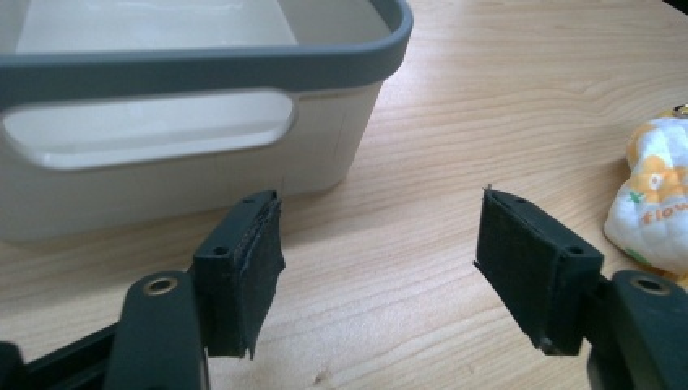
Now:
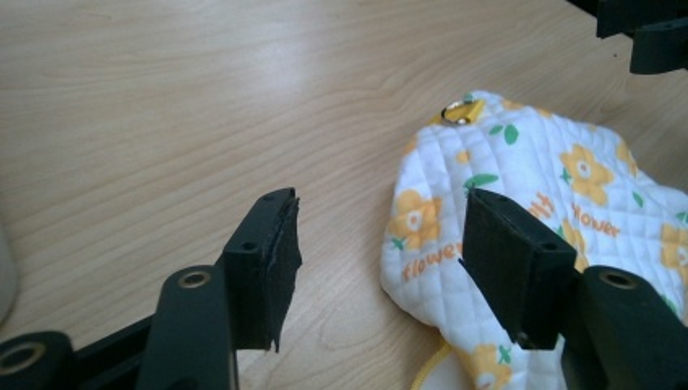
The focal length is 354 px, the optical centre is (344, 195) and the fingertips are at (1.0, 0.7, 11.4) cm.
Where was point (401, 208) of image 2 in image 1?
[646, 168]
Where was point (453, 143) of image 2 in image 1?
out of view
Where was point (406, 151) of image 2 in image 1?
[646, 130]
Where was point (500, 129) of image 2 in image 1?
out of view
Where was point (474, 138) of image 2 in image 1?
out of view
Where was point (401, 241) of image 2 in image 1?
[638, 196]
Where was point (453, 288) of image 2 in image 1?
out of view
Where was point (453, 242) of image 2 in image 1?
out of view
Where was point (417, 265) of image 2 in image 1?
[661, 212]
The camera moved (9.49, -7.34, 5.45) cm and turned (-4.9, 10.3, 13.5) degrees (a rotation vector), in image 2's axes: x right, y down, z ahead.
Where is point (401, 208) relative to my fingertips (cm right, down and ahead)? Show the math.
Same point in image 1: (646, 168)
Lens distortion: small
Without the rotation = (646, 168) rotated by (4.9, -10.3, -13.5) degrees = (538, 87)
Disparity in x = 538 − 401 = 137 px
Pixels from centre = 538 − 344 = 194 px
Depth = (focal length × move right − pixels from centre × move ahead) ÷ disparity = (354 × 9.49 − 194 × 5.45) ÷ 137 = (3359.46 − 1057.3) ÷ 137 = 2302.16 ÷ 137 = 16.8 cm
Right of the camera = (x − centre x) × depth ÷ focal length = (401 − 344) × 16.8 ÷ 354 = 2.7 cm
Down from the camera = (y − centre y) × depth ÷ focal length = (208 − 195) × 16.8 ÷ 354 = 0.6 cm
From the fingertips = (right, down, depth) − fingertips = (2.7, 0.6, 16.8) − (1.0, 0.7, 11.4) = (1.7, -0.1, 5.4) cm
If I closed now, would that point be between the fingertips? no
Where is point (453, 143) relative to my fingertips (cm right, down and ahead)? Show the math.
Same point in image 1: out of view, so can't triangulate
Depth ≈ 17.2 cm
Right of the camera = (x − centre x) × depth ÷ focal length = (453 − 344) × 17.2 ÷ 354 = 5.3 cm
Down from the camera = (y − centre y) × depth ÷ focal length = (143 − 195) × 17.2 ÷ 354 = -2.5 cm
From the fingertips = (right, down, depth) − fingertips = (5.3, -2.5, 17.2) − (1.0, 0.7, 11.4) = (4.3, -3.2, 5.8) cm
If I closed now, would that point be between the fingertips? no
